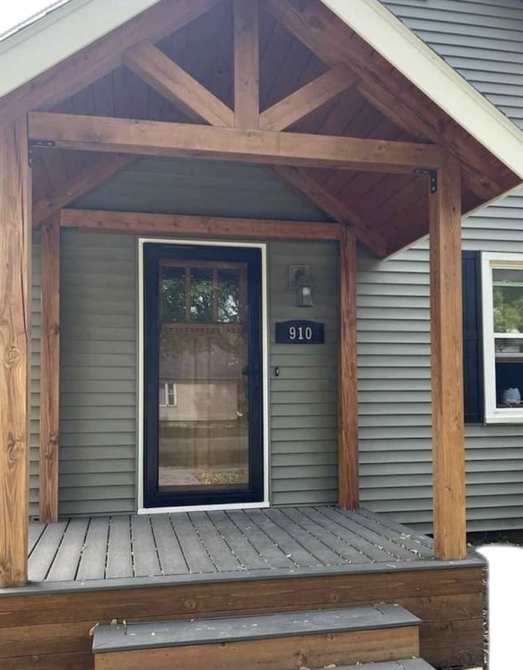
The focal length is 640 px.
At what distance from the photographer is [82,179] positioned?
435cm

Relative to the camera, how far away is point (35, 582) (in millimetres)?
2826

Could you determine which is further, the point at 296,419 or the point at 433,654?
the point at 296,419

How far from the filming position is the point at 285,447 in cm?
479

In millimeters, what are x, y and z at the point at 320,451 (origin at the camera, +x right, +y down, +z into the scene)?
(451, 892, 4869)

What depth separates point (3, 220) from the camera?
2.87 meters

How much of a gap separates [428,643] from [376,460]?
201 centimetres

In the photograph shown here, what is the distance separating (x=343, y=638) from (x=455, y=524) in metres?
0.88

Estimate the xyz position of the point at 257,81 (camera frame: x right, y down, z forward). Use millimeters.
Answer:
(-17, -1221, 3126)

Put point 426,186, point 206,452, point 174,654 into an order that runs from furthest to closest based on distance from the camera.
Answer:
point 206,452, point 426,186, point 174,654

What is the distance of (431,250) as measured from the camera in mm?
3408

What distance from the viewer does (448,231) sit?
335 cm

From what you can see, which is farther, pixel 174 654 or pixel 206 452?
pixel 206 452

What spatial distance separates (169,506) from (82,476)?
644 millimetres

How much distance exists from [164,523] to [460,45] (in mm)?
4650

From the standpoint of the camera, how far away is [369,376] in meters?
5.12

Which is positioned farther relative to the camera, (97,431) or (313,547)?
(97,431)

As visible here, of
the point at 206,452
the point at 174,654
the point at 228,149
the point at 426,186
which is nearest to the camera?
the point at 174,654

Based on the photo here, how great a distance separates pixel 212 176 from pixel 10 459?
273 centimetres

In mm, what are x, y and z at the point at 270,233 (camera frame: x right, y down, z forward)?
(65, -739, 4684)

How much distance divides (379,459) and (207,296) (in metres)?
1.86

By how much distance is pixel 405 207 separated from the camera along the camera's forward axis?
4228mm

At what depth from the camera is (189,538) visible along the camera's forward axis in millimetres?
3696
